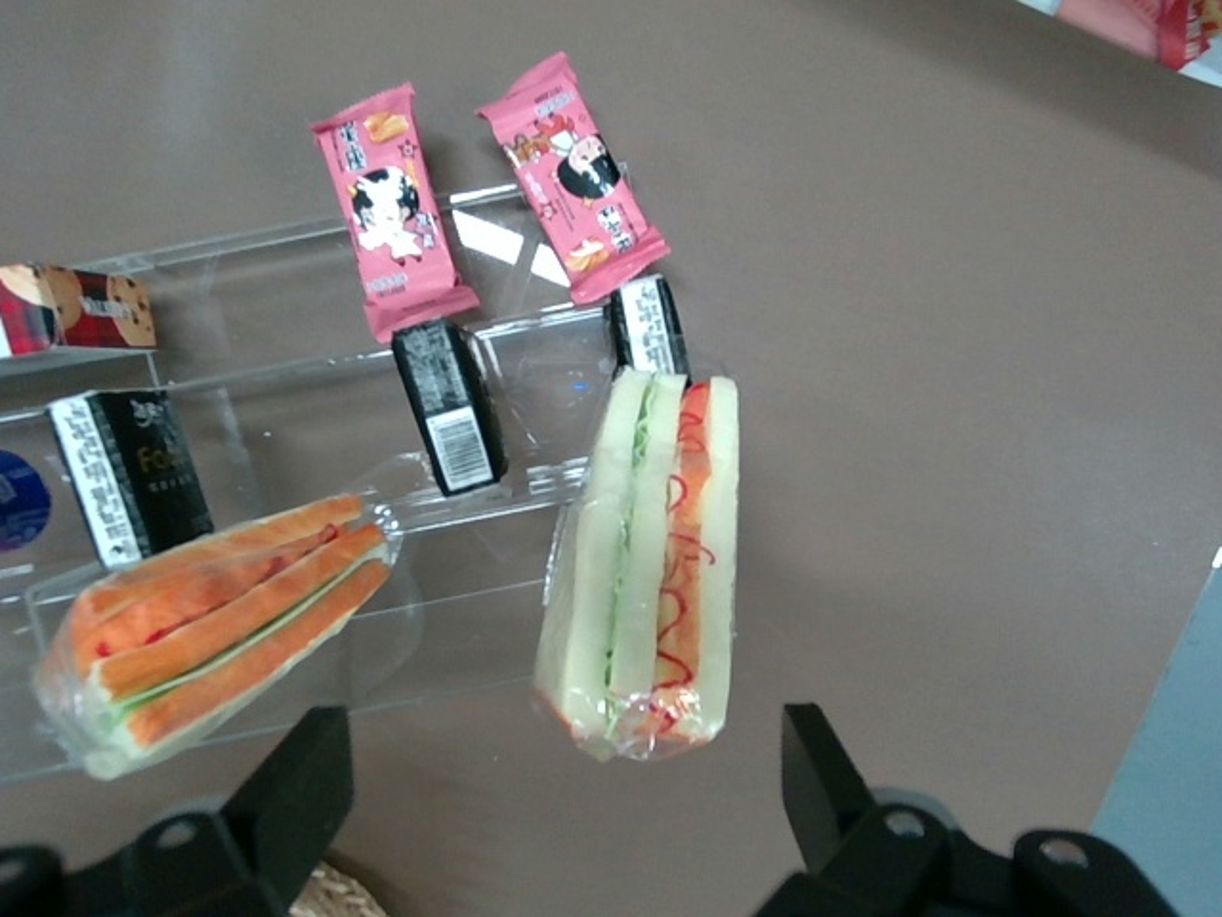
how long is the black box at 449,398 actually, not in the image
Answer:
At full length, the black box at 449,398 measures close to 7.2 cm.
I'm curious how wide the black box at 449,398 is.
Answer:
From the image, the width of the black box at 449,398 is estimated at 3.2 cm.
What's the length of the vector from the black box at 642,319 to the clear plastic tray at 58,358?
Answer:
The 3D distance between the black box at 642,319 and the clear plastic tray at 58,358 comes to 29.2 cm.
